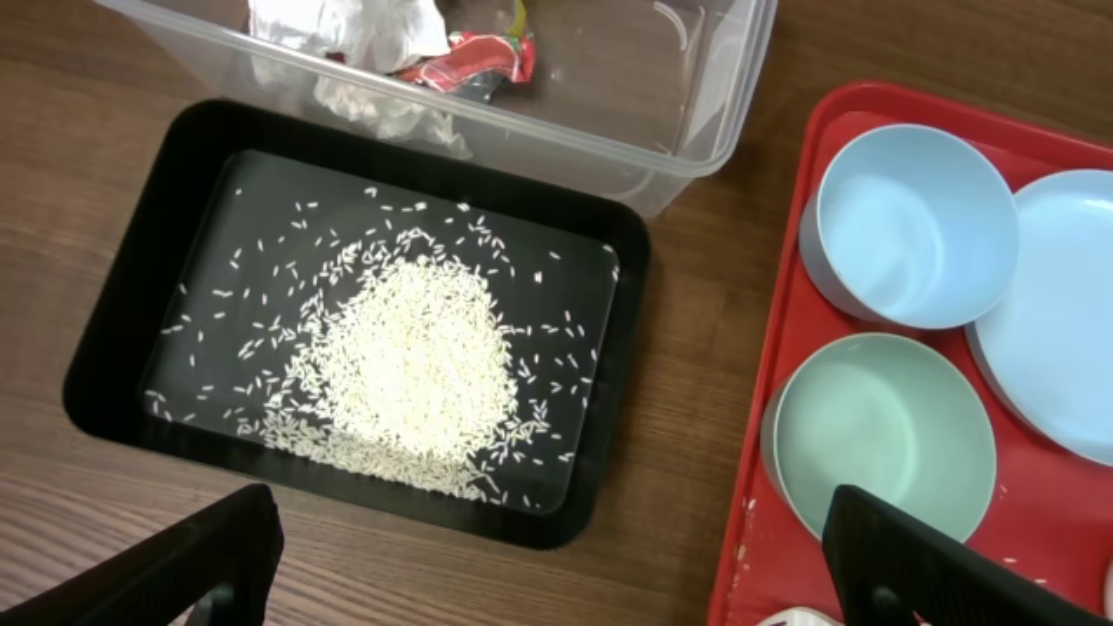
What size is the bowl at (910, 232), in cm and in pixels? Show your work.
Real size ≈ 12.4 cm
Opposite edges: (806, 209), (1017, 242)
Size in pixels = √((1017 - 806)² + (242 - 209)²) = 214 px
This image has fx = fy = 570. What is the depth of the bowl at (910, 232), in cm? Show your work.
Distance = focal length × real size / size in pixels = 570 × 12.4 / 214 = 33.0 cm
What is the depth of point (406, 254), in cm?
33.8
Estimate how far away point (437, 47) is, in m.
0.347
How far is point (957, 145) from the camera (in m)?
0.324
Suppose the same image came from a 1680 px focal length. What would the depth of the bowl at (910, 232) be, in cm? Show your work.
Distance = focal length × real size / size in pixels = 1680 × 12.4 / 214 = 97.3 cm
